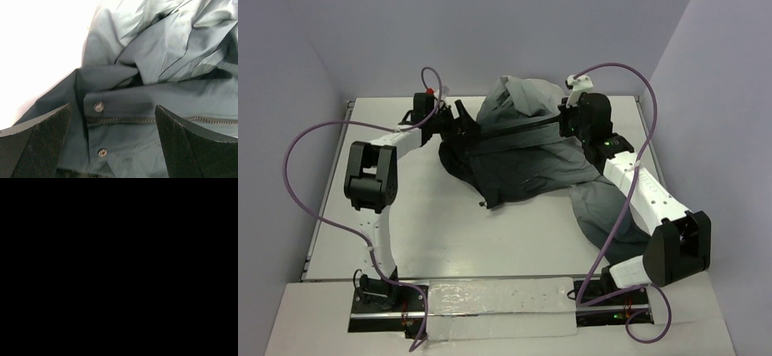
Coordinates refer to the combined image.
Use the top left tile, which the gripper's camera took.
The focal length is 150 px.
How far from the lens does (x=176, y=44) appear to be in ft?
0.54

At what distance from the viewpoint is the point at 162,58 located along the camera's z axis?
0.526ft

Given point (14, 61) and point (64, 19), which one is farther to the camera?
point (64, 19)

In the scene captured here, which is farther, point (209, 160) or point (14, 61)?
point (14, 61)

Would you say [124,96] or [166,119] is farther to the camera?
[124,96]

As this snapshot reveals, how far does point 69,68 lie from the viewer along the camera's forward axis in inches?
7.12

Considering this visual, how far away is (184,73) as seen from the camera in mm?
184

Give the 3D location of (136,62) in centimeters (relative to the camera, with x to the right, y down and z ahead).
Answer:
(2.0, -3.0, 16.0)

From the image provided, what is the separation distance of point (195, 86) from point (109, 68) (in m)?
0.11

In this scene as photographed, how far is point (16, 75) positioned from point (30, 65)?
0.053ft

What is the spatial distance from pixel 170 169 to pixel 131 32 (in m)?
0.14

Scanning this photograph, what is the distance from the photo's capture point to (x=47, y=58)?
16.4cm

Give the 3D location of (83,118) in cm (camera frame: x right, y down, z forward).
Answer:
(-4.0, 3.3, 17.0)

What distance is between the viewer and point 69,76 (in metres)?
0.17

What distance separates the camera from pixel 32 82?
0.16 metres

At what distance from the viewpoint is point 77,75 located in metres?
0.17

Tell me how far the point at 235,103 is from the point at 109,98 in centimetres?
15.4
